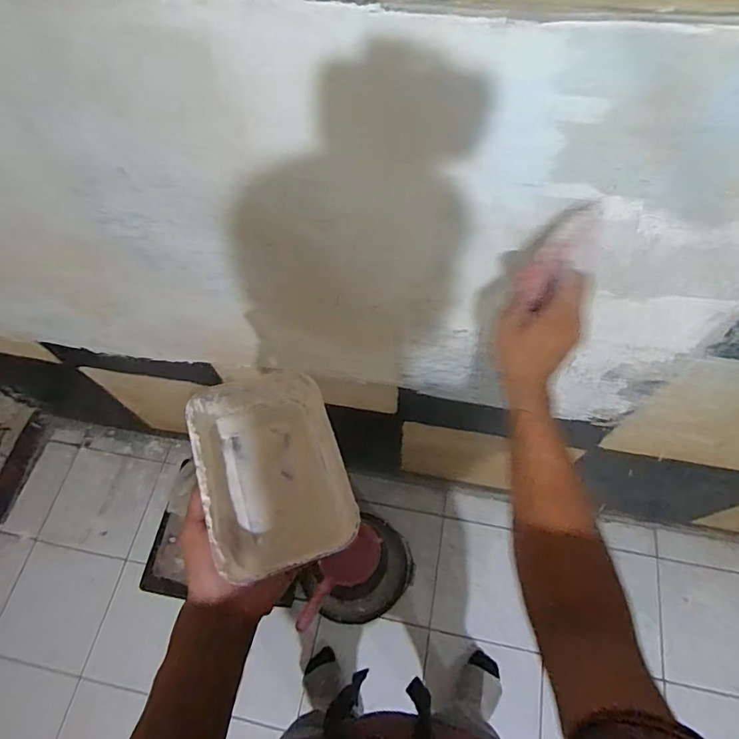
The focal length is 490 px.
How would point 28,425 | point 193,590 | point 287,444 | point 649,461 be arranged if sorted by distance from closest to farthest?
point 193,590 < point 287,444 < point 649,461 < point 28,425

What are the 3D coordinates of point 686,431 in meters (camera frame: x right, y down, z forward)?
(0.544, 0.107, 0.847)

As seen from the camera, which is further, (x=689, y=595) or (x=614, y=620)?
(x=689, y=595)

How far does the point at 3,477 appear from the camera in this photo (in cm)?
135.6

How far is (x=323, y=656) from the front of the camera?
50.15 inches

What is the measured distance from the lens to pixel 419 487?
4.665 feet

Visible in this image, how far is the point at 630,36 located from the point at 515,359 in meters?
0.271

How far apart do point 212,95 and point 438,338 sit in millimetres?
433

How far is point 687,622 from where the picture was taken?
4.195 feet

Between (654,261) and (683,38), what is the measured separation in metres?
0.229

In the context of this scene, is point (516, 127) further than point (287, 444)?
No

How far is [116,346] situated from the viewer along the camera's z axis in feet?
3.052

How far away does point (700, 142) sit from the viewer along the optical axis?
0.396 m

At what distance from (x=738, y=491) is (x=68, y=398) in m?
1.711

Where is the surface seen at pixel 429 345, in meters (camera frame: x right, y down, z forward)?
(0.093, -0.037, 0.763)

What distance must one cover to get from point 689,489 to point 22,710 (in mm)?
1644

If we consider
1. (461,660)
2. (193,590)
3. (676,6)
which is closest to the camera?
(676,6)

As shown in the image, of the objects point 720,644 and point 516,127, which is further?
point 720,644

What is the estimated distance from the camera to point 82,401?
1464 millimetres

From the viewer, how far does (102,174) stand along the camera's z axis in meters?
0.555

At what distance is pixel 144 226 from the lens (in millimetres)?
614

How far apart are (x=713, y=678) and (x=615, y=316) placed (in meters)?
1.177

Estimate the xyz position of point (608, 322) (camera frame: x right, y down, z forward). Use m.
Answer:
(0.300, -0.059, 0.620)
